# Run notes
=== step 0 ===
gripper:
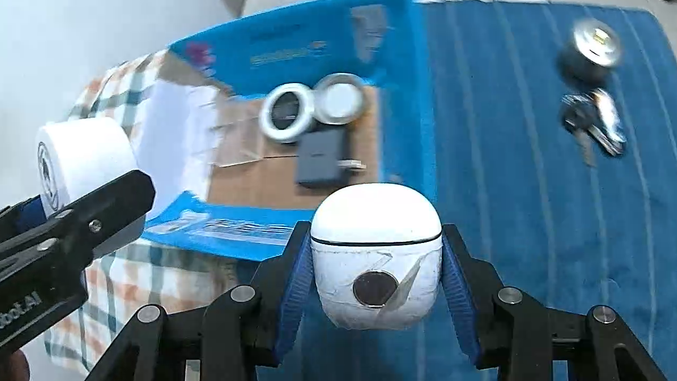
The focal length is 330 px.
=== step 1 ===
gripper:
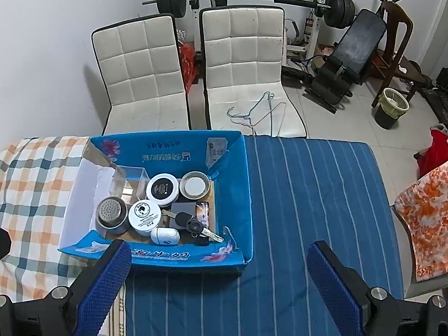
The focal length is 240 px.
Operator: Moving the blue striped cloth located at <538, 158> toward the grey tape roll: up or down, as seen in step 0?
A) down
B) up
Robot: B)
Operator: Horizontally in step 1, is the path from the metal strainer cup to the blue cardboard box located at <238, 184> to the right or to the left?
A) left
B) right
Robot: B)
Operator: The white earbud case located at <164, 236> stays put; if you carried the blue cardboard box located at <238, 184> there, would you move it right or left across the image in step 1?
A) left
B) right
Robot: A)
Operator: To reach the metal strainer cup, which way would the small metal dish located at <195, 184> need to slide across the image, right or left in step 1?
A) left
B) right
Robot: A)
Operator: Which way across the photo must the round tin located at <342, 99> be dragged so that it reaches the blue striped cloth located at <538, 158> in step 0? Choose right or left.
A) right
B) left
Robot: A)
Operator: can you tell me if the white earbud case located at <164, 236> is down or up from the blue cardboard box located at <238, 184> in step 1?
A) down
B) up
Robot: A)
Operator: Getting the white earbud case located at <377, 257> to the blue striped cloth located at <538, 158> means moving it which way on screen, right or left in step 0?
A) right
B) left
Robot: A)
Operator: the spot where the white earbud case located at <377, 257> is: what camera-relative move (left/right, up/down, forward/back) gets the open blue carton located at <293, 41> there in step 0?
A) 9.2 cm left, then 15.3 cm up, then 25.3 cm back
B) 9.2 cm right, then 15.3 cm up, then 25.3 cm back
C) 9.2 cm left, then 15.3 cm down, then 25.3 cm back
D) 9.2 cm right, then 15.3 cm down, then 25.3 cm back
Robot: D)
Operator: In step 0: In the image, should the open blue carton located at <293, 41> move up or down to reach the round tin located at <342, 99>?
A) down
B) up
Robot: A)
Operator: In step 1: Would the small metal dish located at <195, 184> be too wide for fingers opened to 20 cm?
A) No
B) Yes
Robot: A)
